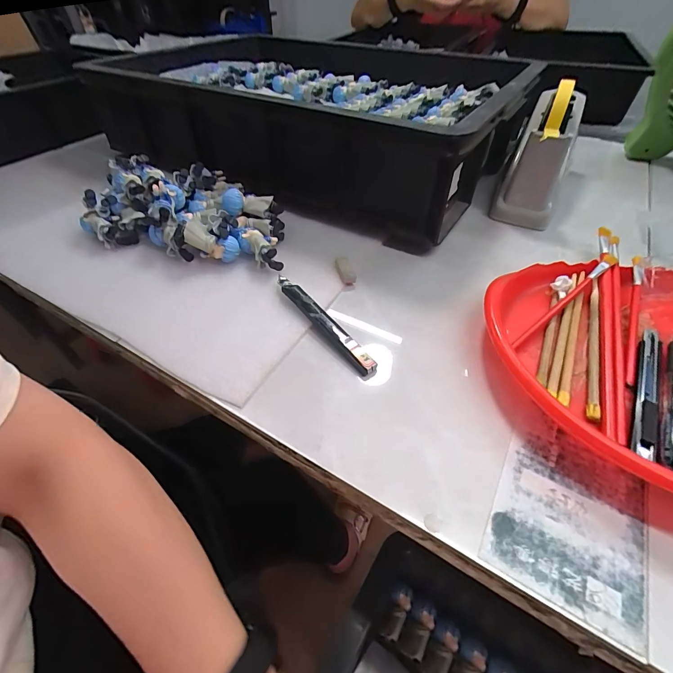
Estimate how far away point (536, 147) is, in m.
0.399
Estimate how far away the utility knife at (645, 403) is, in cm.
25.7
